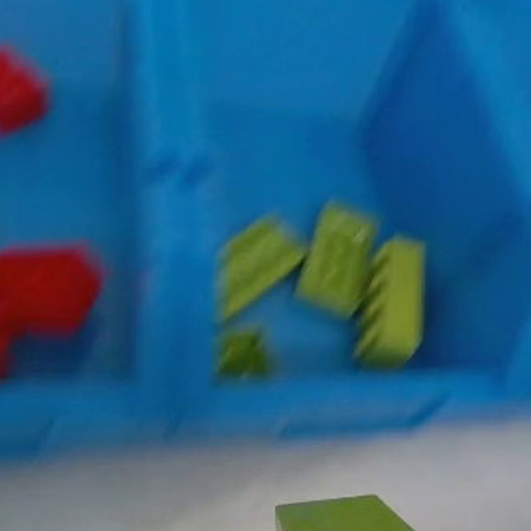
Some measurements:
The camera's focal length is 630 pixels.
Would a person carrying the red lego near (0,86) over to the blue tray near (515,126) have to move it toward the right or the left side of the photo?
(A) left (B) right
B
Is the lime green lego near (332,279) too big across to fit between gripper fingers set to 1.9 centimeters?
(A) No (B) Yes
B
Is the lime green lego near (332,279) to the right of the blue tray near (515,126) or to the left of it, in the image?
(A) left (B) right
A
